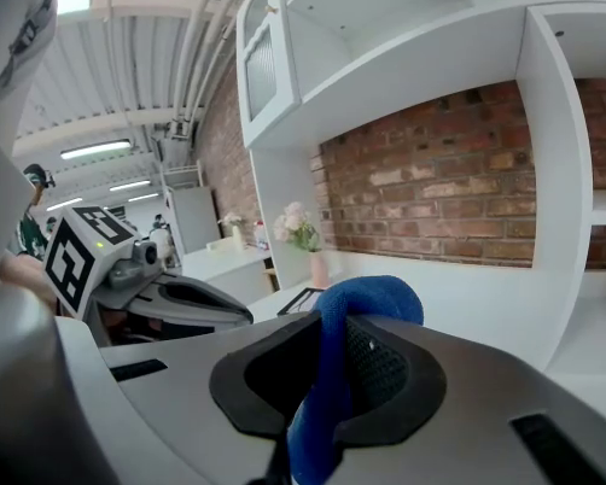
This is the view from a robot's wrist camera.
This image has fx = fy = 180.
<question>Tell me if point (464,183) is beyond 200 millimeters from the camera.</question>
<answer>yep</answer>
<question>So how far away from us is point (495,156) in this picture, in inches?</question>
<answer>10 inches</answer>
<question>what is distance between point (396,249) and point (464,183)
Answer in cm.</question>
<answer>30 centimeters</answer>
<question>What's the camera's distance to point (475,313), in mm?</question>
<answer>286 millimeters</answer>
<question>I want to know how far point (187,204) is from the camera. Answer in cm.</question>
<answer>216 centimeters</answer>
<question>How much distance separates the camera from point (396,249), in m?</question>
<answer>0.57 meters</answer>
